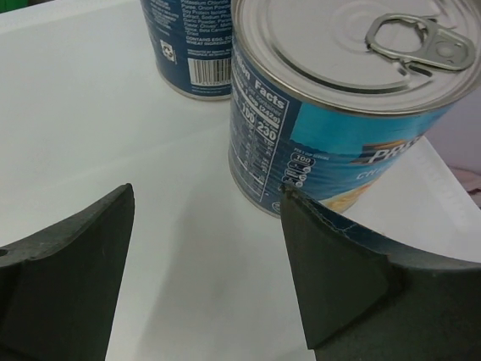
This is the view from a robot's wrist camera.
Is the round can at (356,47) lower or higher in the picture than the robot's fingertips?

Higher

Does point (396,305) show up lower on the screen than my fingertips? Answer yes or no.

Yes

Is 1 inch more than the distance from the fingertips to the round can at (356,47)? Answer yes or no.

No

